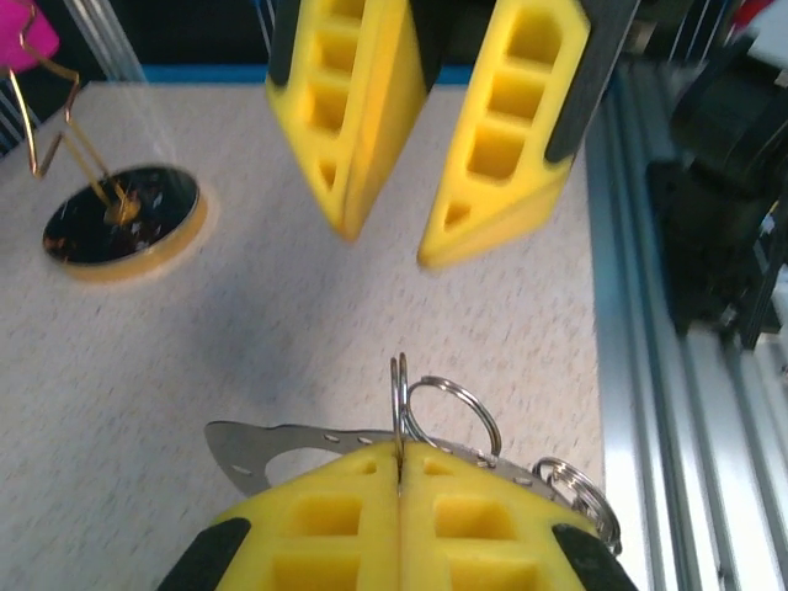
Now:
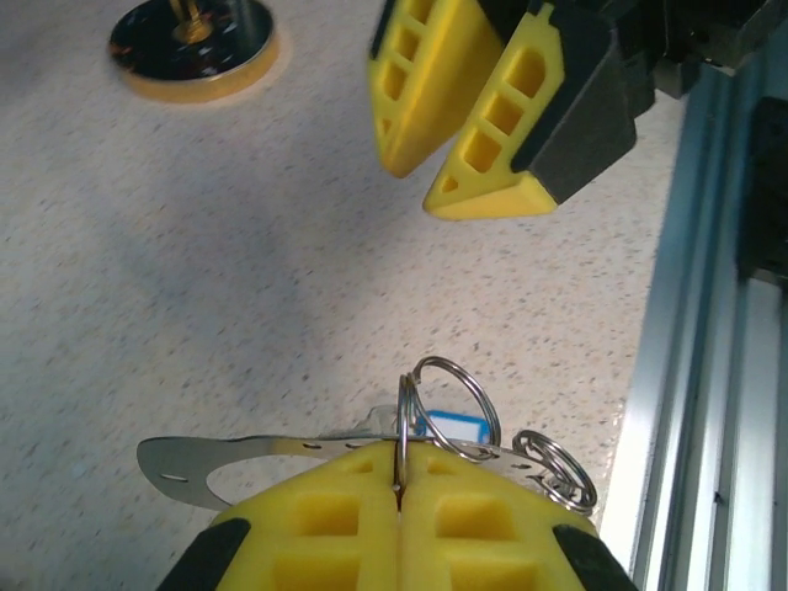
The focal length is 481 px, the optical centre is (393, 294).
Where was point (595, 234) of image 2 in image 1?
[535, 321]
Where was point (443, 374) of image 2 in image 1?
hidden
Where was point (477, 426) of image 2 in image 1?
hidden
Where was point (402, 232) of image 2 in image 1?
[351, 362]
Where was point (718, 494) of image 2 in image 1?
[721, 569]
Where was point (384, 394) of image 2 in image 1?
hidden
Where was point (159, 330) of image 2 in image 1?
[121, 526]
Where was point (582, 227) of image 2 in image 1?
[521, 316]
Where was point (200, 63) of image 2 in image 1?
[132, 239]
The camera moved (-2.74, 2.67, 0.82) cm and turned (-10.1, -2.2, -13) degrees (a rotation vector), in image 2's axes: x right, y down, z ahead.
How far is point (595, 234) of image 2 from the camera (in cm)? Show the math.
In image 1: (535, 321)
Lens distortion: small
With the camera's turn undone = (535, 321) rotated by (10.1, 2.2, 13) degrees = (555, 270)
Disparity in x = 555 - 595 = -40 px
Pixels from centre = 555 - 393 = 162 px
Depth = (focal length * move right - pixels from centre * move ahead) / disparity = (481 * (-2.74) - 162 * 0.82) / (-40) = (-1317.94 - 132.84) / (-40) = -1450.78 / (-40) = 36.3 cm
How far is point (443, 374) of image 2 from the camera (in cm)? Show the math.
In image 1: hidden, so can't triangulate
Estimated depth: about 30.1 cm
